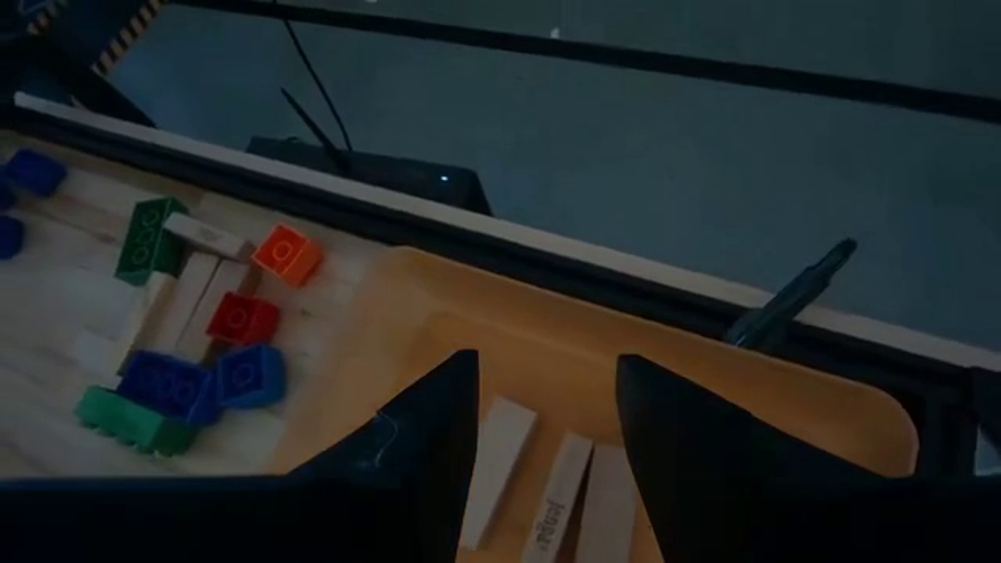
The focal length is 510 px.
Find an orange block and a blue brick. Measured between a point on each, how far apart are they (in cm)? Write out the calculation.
Orange block: at (290, 255), depth ≈ 34.3 cm
Blue brick: at (168, 383), depth ≈ 31.9 cm
Offset across the image ≈ 10.6 cm
Depth offset = 34.3 − 31.9 = 2.4 cm
Distance = √(offset across the image² + depth offset²) = √(10.6² + 2.4²) = 10.9 cm
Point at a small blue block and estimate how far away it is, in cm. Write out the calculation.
Position in the image: (252, 366)
Edges: (218, 376), (285, 376)
Span in the image = 285 − 218 = 67 px
True span ≈ 4.0 cm
Depth = focal length × true span / span in the image = 510 × 4.0 / 67 = 30.4 cm
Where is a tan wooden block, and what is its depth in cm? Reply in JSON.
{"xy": [505, 429], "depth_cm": 27.5}
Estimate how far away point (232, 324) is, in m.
0.328
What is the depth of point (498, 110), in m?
1.485
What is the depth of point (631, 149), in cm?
134.0
